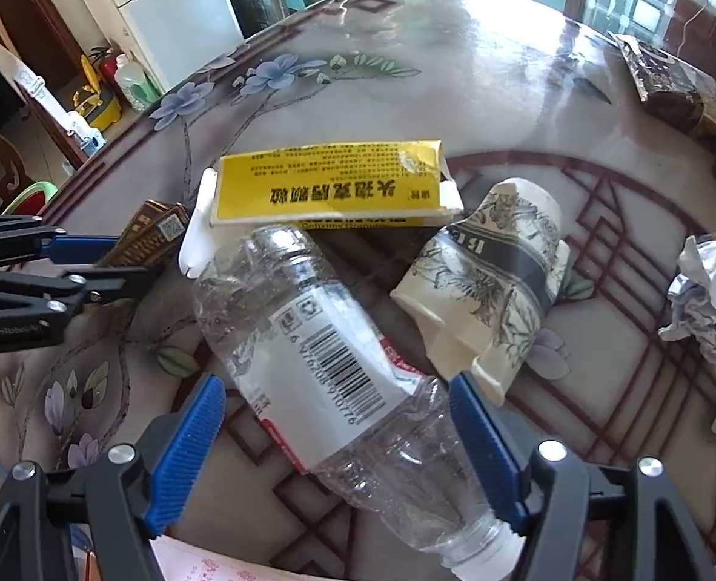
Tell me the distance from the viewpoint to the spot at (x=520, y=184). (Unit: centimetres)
15.1
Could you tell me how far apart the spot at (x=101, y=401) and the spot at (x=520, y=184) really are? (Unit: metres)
0.256
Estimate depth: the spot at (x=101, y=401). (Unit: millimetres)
180
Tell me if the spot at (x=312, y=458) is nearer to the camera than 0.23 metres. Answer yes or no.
Yes
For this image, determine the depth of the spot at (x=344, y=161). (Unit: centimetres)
16.5
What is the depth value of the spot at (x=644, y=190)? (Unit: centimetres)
20.0
